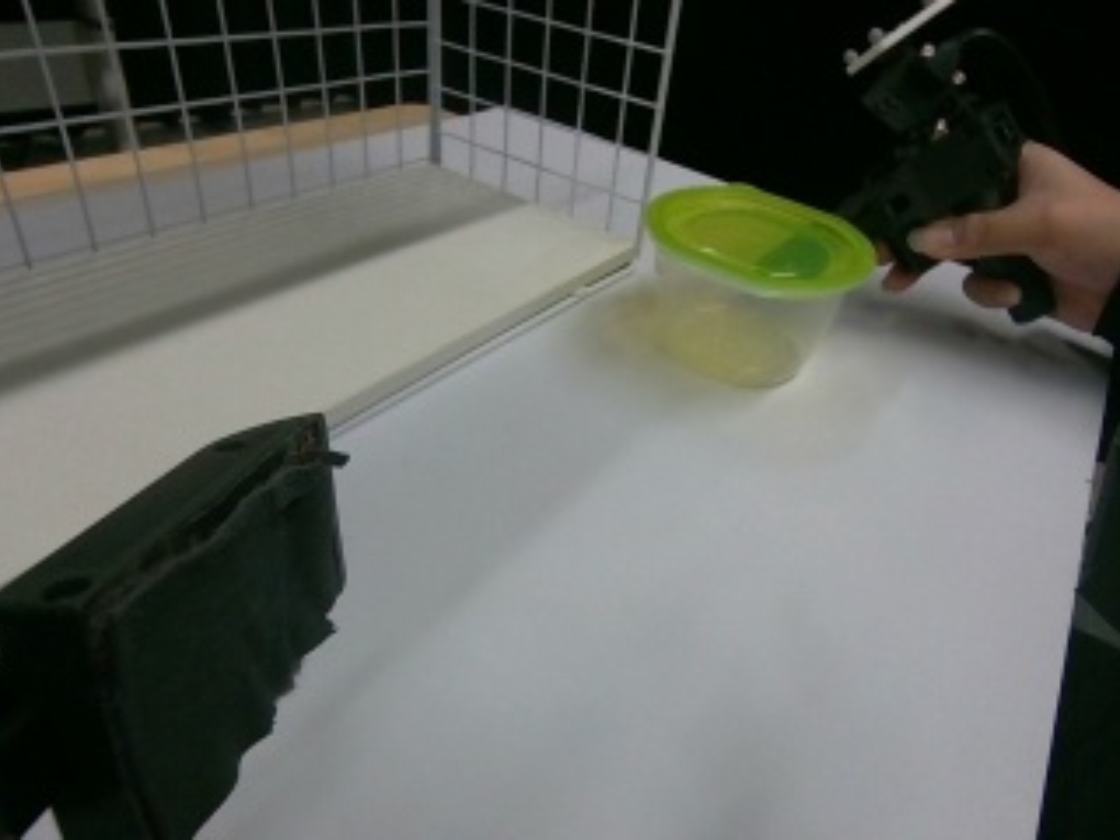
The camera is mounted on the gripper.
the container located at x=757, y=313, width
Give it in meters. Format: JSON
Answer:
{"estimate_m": 0.086}
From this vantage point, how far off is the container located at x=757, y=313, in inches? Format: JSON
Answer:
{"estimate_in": 13.0}
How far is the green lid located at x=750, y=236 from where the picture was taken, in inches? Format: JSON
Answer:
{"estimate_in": 14.5}
